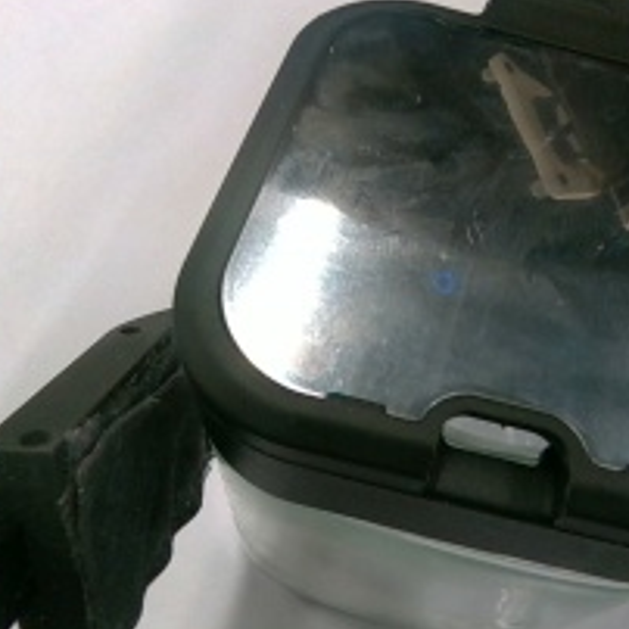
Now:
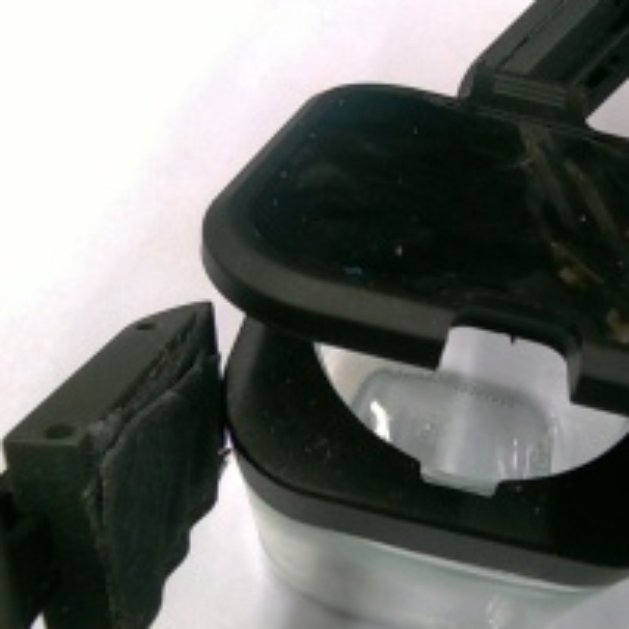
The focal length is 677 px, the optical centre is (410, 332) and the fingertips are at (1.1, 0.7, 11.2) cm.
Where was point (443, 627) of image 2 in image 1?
[451, 626]
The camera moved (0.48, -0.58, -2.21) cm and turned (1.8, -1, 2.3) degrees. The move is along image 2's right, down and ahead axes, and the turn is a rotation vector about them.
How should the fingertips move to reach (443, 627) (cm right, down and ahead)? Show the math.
In image 1: (451, 626)
Lens distortion: small
Corrected for the turn = (451, 626) rotated by (-1.8, 1, -2.3) degrees = (476, 650)
Shift in x = 476 - 443 = 33 px
Pixels from centre = 476 - 410 = 66 px
Depth = (focal length * move right - pixels from centre * move ahead) / shift = (677 * 0.48 - 66 * (-2.21)) / 33 = (324.96 - (-145.86)) / 33 = 470.82 / 33 = 14.3 cm
Right of the camera = (x - centre x) * depth / focal length = (443 - 410) * 14.3 / 677 = 0.7 cm
Down from the camera = (y - centre y) * depth / focal length = (627 - 332) * 14.3 / 677 = 6.2 cm
Offset = (right, down, depth) - fingertips = (0.7, 6.2, 14.3) - (1.1, 0.7, 11.2) = (-0.4, 5.5, 3.1) cm
Would closing now pinch that exact spot? no
